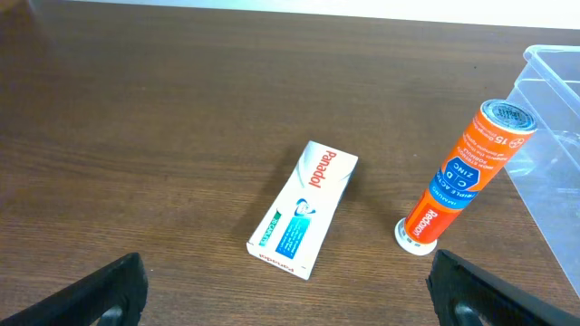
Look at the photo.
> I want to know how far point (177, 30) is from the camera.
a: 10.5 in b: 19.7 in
b: 19.7 in
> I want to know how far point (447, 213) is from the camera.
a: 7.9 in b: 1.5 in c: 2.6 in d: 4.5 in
a: 7.9 in
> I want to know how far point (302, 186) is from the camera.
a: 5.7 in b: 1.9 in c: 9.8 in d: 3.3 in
c: 9.8 in
